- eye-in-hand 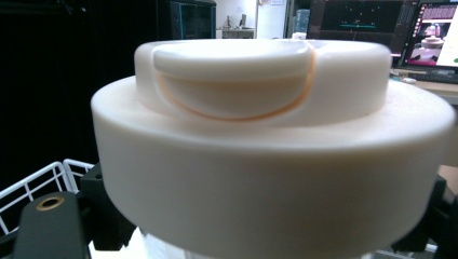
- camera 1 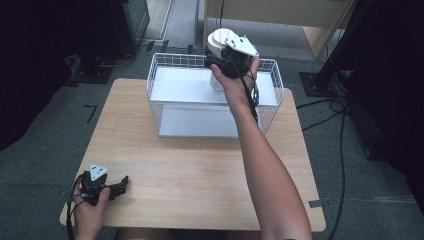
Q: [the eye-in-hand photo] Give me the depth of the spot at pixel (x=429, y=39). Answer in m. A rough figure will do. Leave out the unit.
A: 1.4
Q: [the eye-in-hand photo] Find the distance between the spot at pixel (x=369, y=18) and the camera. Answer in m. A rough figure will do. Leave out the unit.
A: 1.5
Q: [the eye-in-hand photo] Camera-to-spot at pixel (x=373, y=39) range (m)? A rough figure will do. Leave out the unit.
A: 1.5
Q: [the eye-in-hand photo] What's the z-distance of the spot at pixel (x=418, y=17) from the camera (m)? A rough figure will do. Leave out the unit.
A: 1.4
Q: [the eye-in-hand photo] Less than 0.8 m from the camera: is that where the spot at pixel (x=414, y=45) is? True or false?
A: false
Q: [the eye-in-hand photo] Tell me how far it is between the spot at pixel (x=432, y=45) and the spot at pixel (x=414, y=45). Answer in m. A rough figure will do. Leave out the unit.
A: 0.1
